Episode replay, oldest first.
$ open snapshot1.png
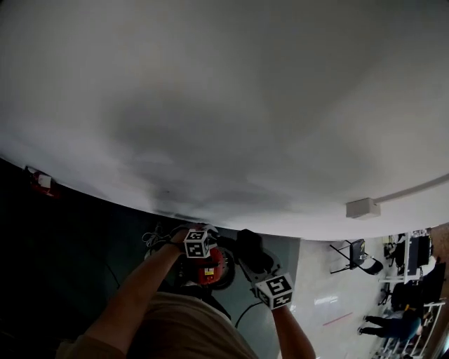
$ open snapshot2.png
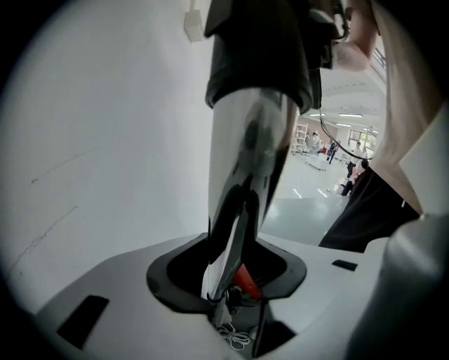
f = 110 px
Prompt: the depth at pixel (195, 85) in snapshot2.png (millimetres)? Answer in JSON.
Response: {"result_mm": 312}

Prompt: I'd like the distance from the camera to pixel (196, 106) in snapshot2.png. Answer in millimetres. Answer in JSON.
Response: {"result_mm": 347}

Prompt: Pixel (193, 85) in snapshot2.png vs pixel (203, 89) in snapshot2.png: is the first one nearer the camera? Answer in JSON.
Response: {"result": true}

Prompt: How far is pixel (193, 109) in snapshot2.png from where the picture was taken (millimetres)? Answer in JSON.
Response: {"result_mm": 323}

